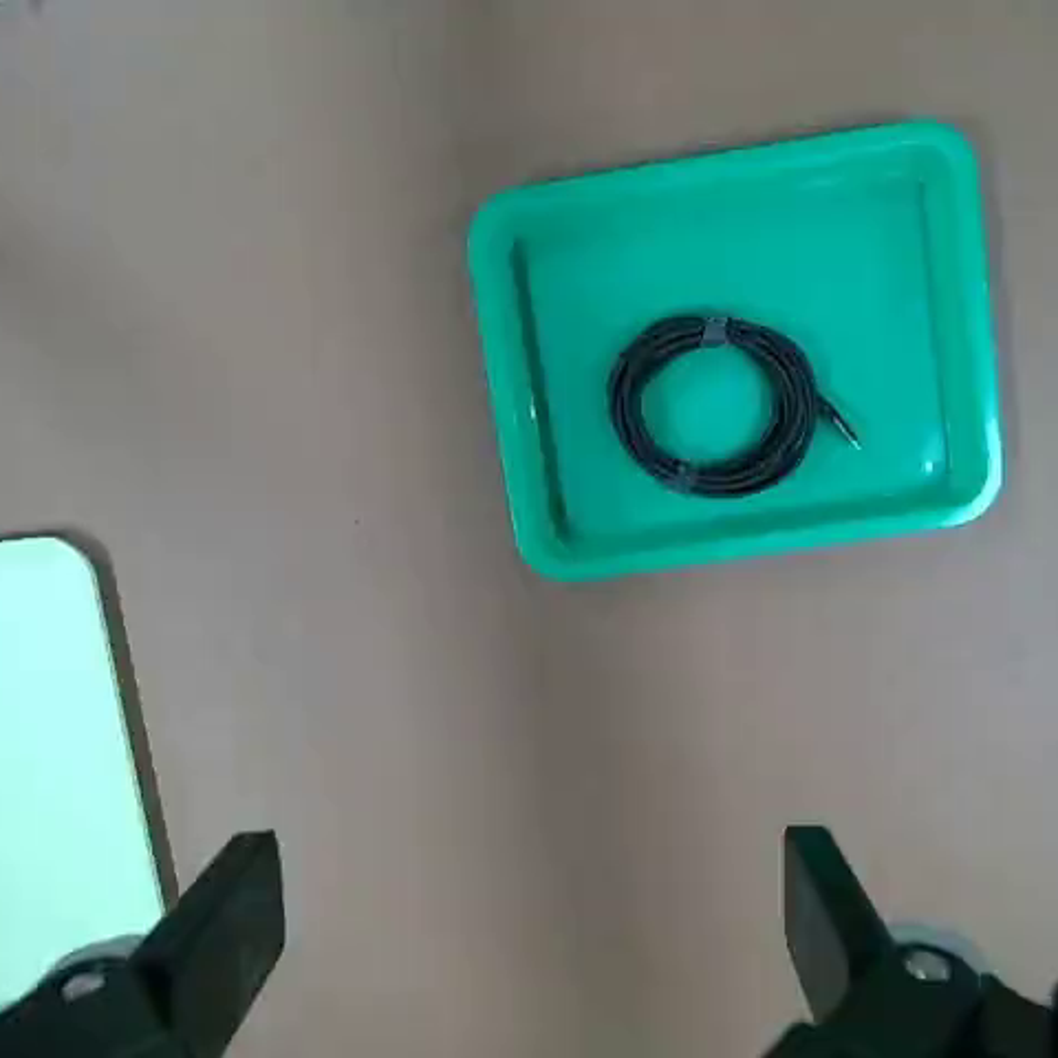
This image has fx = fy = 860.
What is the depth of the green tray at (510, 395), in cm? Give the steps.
True size: about 33.9 cm
Edge pixels: (491, 392), (990, 314)
Size in pixels = sqrt((990 - 491)^2 + (392 - 314)^2) = 505 px
Depth = focal length * true size / size in pixels = 860 * 33.9 / 505 = 57.7 cm
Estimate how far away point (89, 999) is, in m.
0.09
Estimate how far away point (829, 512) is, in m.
0.60
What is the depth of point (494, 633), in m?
0.63
